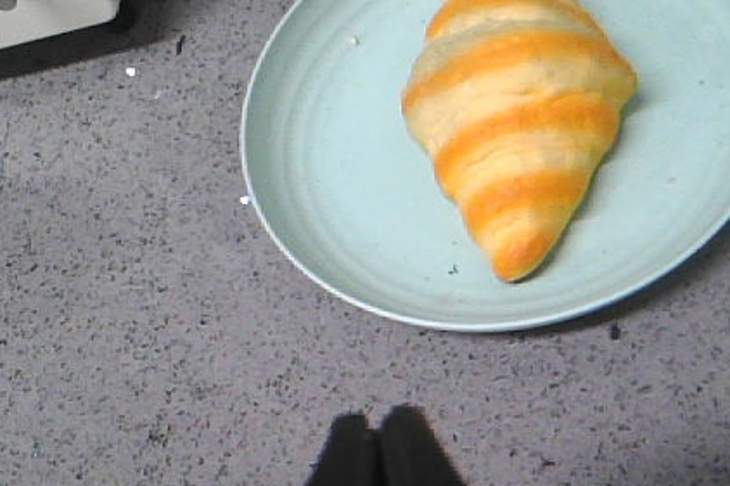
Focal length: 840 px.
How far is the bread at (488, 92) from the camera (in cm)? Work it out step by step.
True size ~ 7.7 cm
Edge pixels: (419, 55), (603, 155)
Size in pixels = sqrt((603 - 419)**2 + (155 - 55)**2) = 209 px
Distance from the camera = focal length * true size / size in pixels = 840 * 7.7 / 209 = 30.9 cm
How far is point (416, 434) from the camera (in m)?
0.10
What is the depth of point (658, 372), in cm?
27.9
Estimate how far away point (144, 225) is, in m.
0.37
